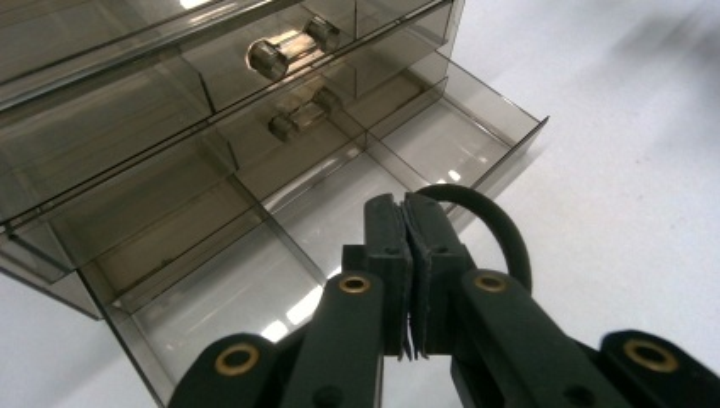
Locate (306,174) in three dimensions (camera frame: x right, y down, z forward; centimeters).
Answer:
(-3.0, -1.7, 20.5)

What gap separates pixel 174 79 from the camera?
0.381 ft

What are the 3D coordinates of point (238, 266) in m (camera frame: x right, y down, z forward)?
(-0.059, 0.030, 0.180)

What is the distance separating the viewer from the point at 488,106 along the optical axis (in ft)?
0.752

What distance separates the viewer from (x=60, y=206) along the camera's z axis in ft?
0.379

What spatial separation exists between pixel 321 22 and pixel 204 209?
9.5 centimetres

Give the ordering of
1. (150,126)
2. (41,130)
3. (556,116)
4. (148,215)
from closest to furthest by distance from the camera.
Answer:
1. (41,130)
2. (150,126)
3. (148,215)
4. (556,116)

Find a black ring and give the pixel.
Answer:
[483, 223]

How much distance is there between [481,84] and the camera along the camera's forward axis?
22.2 cm

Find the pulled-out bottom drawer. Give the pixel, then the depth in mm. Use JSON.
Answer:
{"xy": [340, 211], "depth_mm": 200}

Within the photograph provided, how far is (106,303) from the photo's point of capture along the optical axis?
6.03 inches

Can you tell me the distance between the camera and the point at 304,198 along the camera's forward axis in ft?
0.666

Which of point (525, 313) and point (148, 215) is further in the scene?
point (148, 215)

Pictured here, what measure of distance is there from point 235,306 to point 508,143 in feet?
0.607

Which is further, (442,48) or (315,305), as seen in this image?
(442,48)

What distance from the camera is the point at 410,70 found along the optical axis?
222 millimetres

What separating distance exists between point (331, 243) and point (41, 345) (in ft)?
0.433

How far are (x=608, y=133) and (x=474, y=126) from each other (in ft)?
0.298

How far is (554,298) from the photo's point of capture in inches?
7.05
